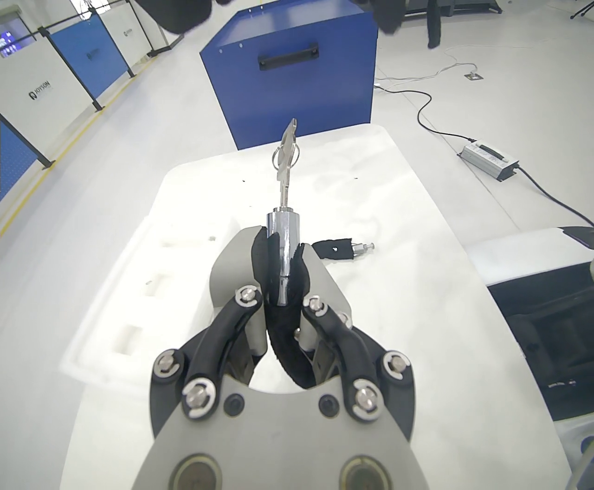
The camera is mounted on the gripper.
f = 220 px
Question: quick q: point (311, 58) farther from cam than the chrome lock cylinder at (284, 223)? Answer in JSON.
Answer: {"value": true}

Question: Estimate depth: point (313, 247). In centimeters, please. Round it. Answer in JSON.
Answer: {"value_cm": 37}

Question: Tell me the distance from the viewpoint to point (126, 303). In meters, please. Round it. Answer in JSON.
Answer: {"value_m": 0.35}

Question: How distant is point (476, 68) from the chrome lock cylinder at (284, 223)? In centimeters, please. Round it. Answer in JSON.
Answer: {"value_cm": 294}

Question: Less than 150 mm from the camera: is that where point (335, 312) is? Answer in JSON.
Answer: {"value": true}

